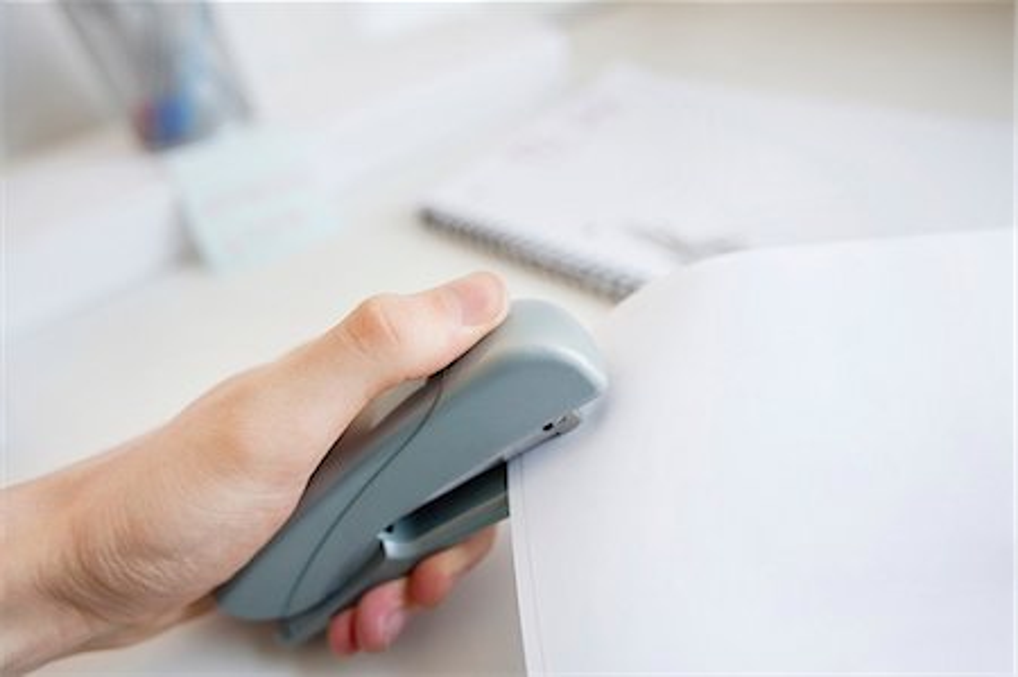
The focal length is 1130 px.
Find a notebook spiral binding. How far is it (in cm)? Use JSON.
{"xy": [537, 254], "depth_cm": 46.9}
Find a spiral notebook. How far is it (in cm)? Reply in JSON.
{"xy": [715, 180], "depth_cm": 50.2}
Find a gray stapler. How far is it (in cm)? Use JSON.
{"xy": [421, 469], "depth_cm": 32.2}
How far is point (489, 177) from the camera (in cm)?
53.1
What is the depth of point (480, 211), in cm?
50.3
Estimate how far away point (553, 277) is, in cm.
46.4
